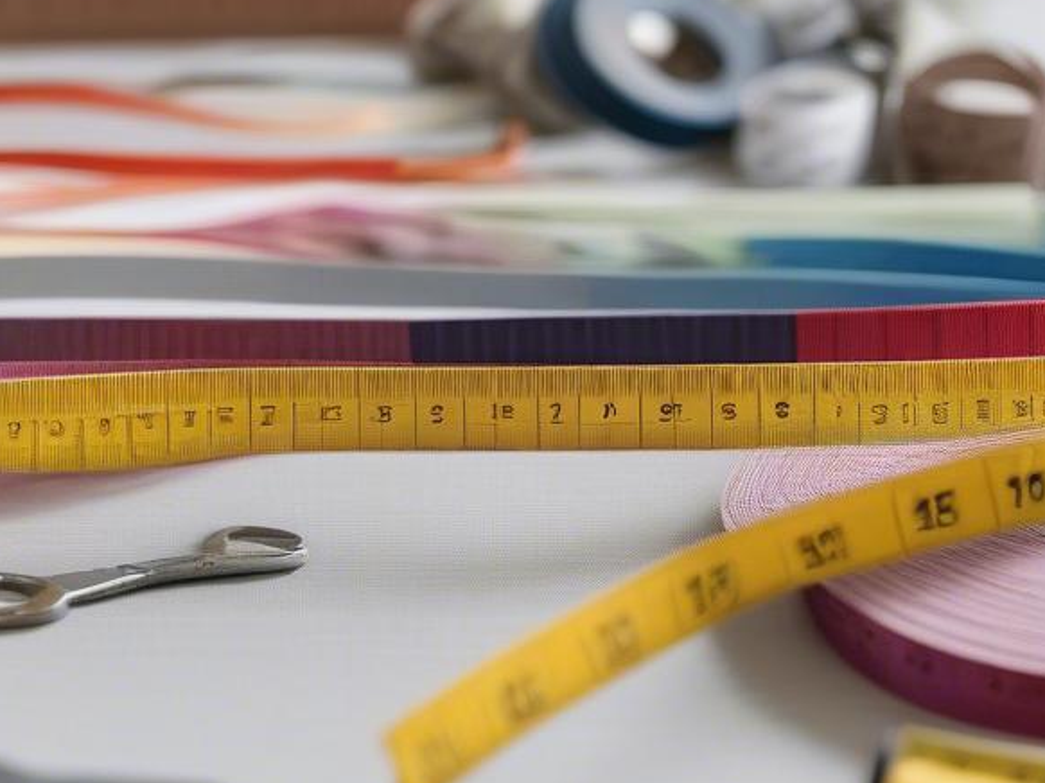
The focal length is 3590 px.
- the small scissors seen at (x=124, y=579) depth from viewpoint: 28.1 inches.
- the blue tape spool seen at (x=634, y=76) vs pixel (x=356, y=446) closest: Pixel (x=356, y=446).
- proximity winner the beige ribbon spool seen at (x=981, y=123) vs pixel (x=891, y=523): Pixel (x=891, y=523).
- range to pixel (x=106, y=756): 25.8 inches.
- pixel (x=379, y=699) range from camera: 26.7 inches.
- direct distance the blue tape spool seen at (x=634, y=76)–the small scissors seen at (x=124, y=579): 13.2 inches.
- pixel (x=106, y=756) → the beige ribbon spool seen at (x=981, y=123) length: 15.2 inches.
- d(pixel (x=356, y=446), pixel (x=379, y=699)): 4.1 inches.
